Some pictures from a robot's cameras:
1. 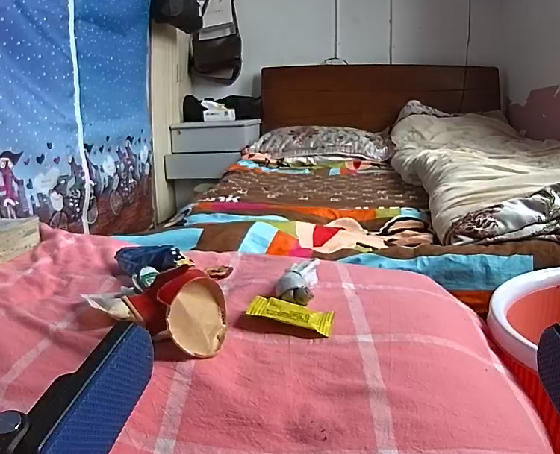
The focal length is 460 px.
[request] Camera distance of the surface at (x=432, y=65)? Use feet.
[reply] 8.2 ft
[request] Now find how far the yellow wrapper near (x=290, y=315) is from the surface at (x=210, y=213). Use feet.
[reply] 2.7 ft
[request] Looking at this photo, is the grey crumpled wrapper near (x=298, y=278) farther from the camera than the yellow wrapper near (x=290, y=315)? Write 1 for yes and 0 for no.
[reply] 1
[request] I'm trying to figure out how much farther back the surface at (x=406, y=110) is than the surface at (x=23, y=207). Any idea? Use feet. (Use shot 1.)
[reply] 4.3 ft
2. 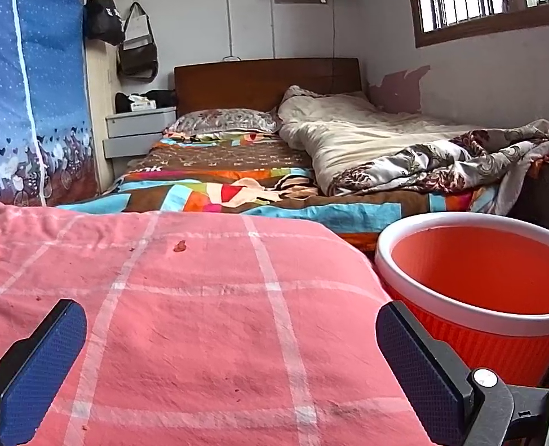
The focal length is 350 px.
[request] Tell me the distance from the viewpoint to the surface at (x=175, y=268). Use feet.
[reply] 0.8 ft
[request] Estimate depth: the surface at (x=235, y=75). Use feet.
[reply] 7.9 ft
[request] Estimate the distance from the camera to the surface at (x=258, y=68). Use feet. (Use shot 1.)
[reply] 8.8 ft
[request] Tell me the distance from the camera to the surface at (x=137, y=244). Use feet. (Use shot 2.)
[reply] 1.0 ft
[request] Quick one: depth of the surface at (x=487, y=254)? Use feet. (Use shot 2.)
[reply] 1.4 ft
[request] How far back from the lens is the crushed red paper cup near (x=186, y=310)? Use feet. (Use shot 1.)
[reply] 0.8 ft
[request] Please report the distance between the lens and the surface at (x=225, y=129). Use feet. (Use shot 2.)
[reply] 6.9 ft
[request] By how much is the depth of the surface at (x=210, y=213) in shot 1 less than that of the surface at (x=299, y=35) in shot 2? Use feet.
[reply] 4.4 ft
